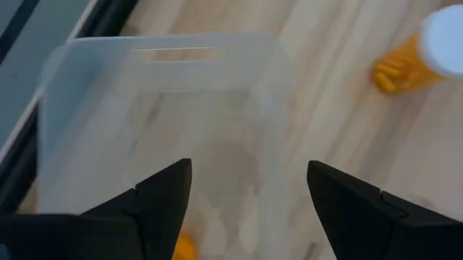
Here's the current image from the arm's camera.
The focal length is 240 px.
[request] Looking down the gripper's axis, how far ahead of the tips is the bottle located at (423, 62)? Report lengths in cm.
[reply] The axial distance from the jaws to the bottle located at (423, 62) is 5.7 cm.
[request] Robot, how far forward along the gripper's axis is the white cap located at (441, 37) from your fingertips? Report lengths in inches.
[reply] The gripper's remaining advance to be level with the white cap located at (441, 37) is 2.2 in.
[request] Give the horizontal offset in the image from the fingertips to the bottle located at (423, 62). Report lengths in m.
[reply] The horizontal offset in the image from the tool tip to the bottle located at (423, 62) is 0.111 m right.
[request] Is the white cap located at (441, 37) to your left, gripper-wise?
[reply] No
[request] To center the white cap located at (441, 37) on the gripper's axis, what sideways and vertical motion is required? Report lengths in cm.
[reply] In the gripper's frame, pointing the fingers straight at the white cap located at (441, 37) calls for a shift of 11.7 cm right and 6.2 cm up.
